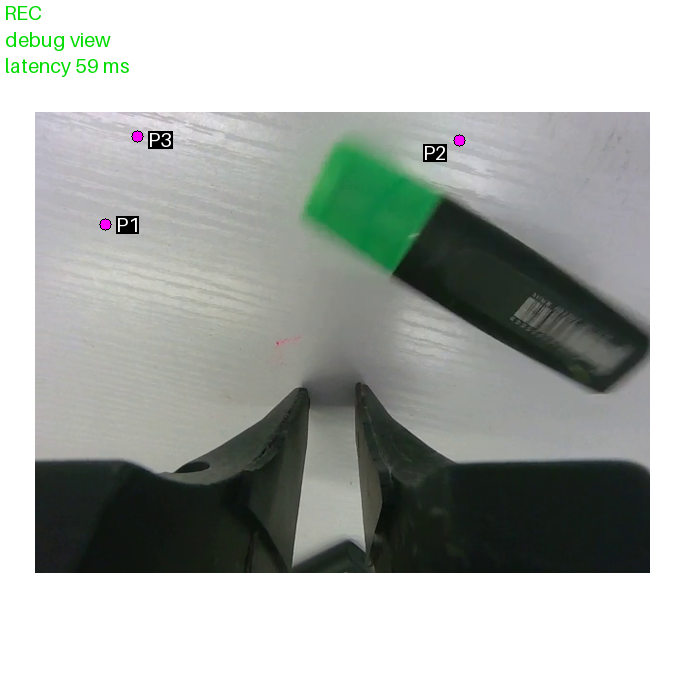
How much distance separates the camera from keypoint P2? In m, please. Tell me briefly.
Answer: The camera is 0.108 metres from keypoint P2.
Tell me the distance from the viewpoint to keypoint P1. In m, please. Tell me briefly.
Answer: Estimated at 0.123 metres.
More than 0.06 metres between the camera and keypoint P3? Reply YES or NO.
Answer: YES
